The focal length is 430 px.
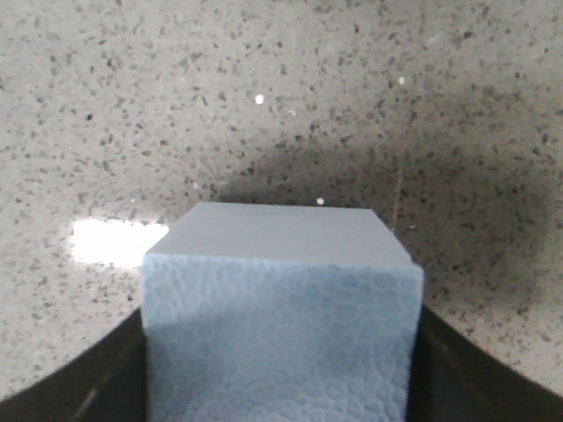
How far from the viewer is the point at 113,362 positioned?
0.079m

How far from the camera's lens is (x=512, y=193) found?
15.0 cm

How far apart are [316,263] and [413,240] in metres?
0.074

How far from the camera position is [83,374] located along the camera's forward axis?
75 mm

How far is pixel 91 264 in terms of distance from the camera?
6.29 inches

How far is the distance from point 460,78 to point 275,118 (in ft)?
0.205

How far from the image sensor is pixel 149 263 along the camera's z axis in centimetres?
9.4

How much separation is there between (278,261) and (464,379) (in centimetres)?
4.0

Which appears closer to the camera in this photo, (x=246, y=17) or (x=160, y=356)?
(x=160, y=356)

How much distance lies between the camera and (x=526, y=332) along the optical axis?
0.521 ft

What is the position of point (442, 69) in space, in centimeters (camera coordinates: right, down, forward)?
(5.4, -4.4, 14.4)

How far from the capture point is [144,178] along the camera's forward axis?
154 millimetres

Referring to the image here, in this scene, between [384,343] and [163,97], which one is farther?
[163,97]

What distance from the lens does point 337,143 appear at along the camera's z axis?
0.149 meters

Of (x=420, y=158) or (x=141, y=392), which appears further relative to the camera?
(x=420, y=158)

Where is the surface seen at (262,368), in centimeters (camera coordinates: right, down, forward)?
(-0.4, 3.7, 9.7)

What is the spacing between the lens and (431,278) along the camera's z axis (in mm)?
156

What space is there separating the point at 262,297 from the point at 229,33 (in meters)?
0.092

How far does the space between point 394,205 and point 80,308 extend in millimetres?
121

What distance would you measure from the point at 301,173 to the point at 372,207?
0.091 feet

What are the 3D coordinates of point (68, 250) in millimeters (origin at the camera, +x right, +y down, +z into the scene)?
(-77, 18, 159)
